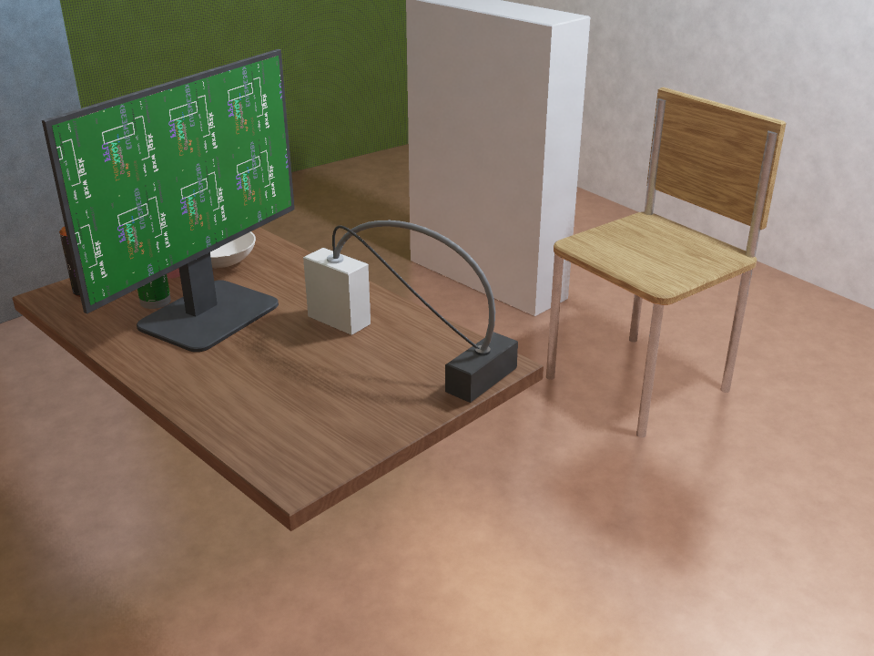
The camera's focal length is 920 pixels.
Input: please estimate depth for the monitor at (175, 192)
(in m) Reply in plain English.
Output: The distance between the camera and the monitor at (175, 192) comes out to 1.54 metres.
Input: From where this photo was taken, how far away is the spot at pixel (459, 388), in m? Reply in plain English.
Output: In this image, the depth of the spot at pixel (459, 388) is roughly 1.45 metres.
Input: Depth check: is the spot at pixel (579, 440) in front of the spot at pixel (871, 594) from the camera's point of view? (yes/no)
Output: no
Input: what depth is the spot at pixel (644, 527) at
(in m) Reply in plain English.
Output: The spot at pixel (644, 527) lies at roughly 2.32 metres from the camera.
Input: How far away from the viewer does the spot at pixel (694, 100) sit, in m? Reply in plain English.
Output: The distance between the lens and the spot at pixel (694, 100) is 2.61 metres.
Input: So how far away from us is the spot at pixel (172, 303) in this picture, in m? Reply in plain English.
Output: The range from the camera to the spot at pixel (172, 303) is 1.72 metres.
